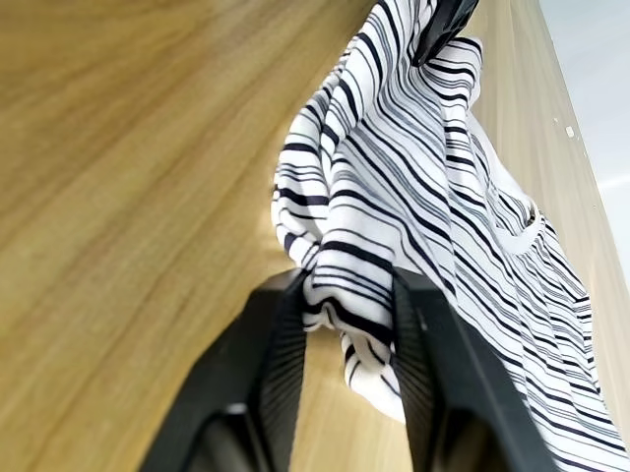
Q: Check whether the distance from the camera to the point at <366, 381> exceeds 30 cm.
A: No
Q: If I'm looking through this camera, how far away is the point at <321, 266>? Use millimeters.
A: Approximately 91 mm
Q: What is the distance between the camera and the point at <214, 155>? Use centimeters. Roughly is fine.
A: Approximately 11 cm
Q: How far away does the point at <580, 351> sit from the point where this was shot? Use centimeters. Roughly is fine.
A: Approximately 26 cm
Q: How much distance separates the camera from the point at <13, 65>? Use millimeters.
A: Approximately 86 mm
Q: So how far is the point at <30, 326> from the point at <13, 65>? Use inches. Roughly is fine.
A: Approximately 3 in
